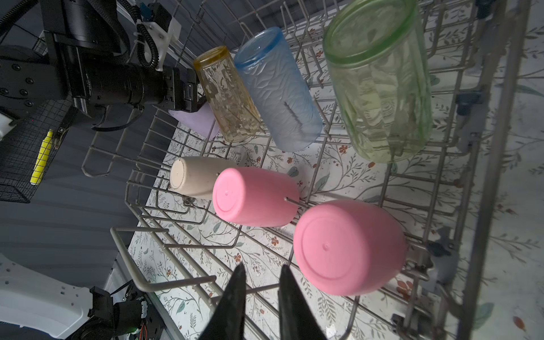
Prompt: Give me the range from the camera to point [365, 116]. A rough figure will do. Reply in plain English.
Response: In this image, the depth of point [365, 116] is roughly 158 mm.

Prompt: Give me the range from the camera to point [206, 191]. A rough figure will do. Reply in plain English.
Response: In this image, the depth of point [206, 191] is roughly 298 mm.

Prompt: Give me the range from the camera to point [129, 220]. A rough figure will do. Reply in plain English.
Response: In this image, the depth of point [129, 220] is roughly 714 mm.

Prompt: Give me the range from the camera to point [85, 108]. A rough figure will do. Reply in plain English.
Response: In this image, the depth of point [85, 108] is roughly 248 mm.

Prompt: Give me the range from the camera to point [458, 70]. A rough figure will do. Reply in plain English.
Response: In this image, the depth of point [458, 70] is roughly 236 mm.

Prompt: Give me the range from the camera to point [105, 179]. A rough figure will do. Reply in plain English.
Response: In this image, the depth of point [105, 179] is roughly 644 mm.

